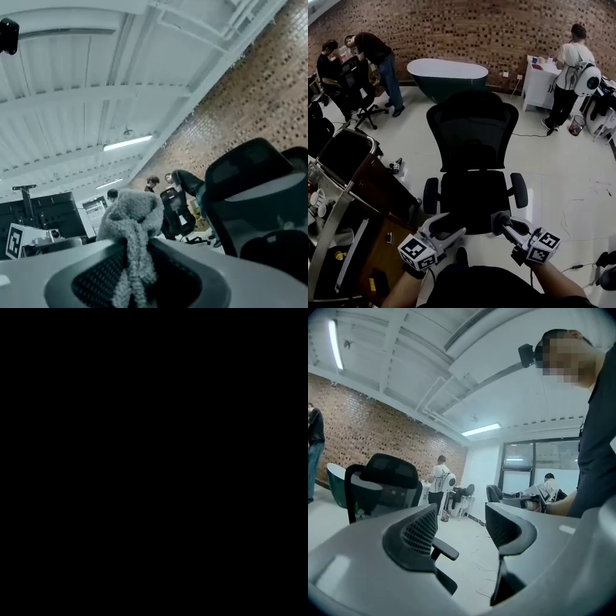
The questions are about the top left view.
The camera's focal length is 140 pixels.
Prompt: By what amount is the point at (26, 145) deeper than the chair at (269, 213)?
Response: by 148 cm

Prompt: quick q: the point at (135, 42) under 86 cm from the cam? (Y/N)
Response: N

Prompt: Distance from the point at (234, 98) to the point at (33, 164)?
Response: Approximately 396 cm.

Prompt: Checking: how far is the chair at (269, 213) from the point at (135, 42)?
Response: approx 199 cm

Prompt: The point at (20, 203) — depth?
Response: Approximately 97 cm.

